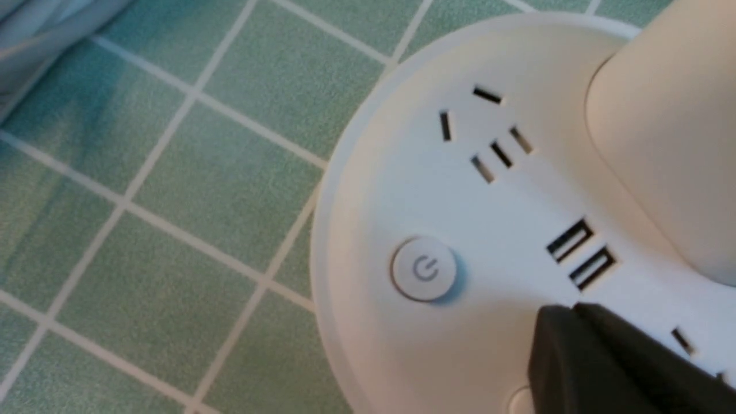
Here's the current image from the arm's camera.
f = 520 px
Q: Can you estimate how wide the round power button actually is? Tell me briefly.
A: Maybe 0.015 m.
